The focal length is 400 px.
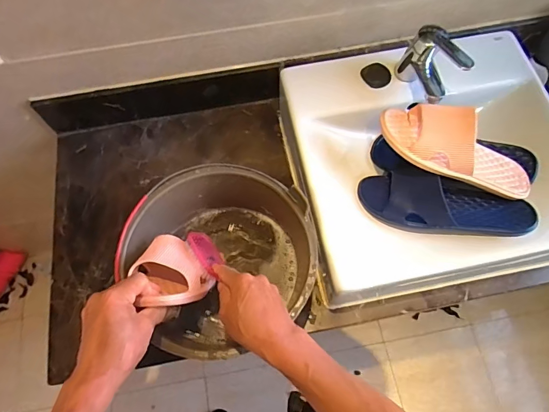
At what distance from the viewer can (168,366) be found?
129.6 centimetres

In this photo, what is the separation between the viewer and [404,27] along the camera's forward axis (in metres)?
0.741

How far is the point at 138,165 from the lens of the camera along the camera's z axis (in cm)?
82.2

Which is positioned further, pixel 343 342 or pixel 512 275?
pixel 343 342

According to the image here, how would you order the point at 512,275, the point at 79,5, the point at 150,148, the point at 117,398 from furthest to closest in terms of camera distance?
1. the point at 117,398
2. the point at 150,148
3. the point at 512,275
4. the point at 79,5

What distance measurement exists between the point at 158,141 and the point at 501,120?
65.6cm

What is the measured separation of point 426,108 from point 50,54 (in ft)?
2.090

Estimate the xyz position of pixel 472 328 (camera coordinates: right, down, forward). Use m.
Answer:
(0.632, 0.391, 1.264)

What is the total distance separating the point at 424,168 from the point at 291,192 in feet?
0.681

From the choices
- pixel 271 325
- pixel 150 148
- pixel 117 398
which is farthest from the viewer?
pixel 117 398

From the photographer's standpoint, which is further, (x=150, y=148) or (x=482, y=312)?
(x=482, y=312)

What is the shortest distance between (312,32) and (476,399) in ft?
3.774

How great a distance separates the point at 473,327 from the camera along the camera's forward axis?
49.60 inches

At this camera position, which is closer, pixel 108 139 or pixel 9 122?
pixel 108 139

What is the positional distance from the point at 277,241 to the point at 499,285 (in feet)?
1.328

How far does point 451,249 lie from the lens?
703 mm

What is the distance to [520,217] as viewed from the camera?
61.4 centimetres

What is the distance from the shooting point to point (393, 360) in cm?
127.5

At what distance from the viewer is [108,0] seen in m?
0.604

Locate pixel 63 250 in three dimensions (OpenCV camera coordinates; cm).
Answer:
(-40.3, 8.4, 75.7)

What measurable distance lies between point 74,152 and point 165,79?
10.34 inches

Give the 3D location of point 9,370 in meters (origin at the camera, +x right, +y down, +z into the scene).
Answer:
(-0.931, 0.578, 1.391)

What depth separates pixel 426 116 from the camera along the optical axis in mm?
606
